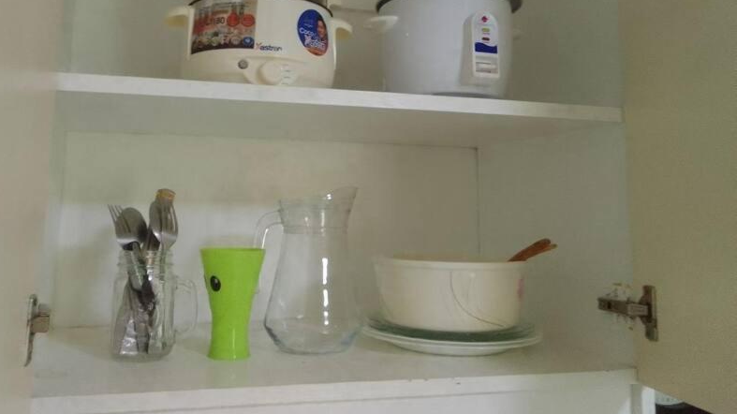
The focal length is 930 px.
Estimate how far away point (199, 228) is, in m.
1.598
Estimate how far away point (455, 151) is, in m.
1.756
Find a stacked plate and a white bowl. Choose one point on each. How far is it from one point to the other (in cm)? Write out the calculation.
Stacked plate: at (453, 338), depth ≈ 135.9 cm
White bowl: at (449, 293), depth ≈ 134.9 cm
Offset across the image ≈ 6.9 cm
Depth offset = 135.9 − 134.9 = 1.0 cm
Straight-line distance = √(offset across the image² + depth offset²) = √(6.9² + 1.0²) = 7.0 cm
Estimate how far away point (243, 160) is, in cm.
164.2
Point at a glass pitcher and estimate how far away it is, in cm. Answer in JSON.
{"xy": [313, 274], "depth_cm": 142.7}
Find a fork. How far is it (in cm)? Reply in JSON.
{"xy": [133, 277], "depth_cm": 132.6}
